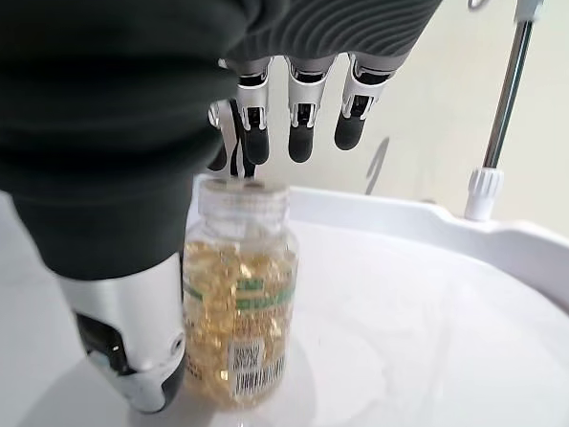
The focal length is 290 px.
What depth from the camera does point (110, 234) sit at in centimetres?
5.0

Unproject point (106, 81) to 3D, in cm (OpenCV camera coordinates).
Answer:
(-2.4, -1.8, 4.1)

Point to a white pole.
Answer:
[500,104]

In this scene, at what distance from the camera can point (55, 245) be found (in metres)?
0.049

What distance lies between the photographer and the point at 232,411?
0.441 ft

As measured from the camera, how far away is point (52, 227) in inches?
1.88

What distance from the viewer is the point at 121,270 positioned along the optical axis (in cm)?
5.4

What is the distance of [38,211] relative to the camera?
0.152 ft

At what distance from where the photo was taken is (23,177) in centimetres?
4.2

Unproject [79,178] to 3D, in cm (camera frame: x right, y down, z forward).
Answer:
(-3.0, -0.5, 4.4)

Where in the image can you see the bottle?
(237,315)

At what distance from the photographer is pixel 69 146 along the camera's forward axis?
0.143ft
